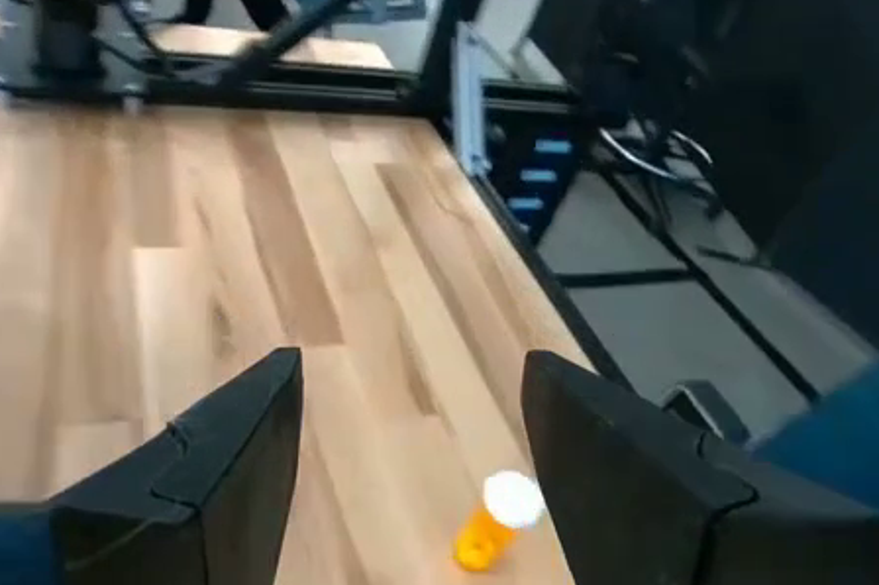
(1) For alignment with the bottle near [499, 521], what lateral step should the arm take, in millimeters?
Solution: Something like 52 millimeters right.
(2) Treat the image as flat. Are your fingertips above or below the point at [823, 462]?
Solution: In the image, the fingertips are above the point at [823, 462].
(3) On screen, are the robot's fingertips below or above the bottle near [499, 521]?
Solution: In the picture, the robot's fingertips are above the bottle near [499, 521].
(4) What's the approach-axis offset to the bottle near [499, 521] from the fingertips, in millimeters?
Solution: 146 millimeters from the fingertips.
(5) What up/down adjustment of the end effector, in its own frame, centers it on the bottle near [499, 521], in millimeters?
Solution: Move the gripper 160 millimeters down.
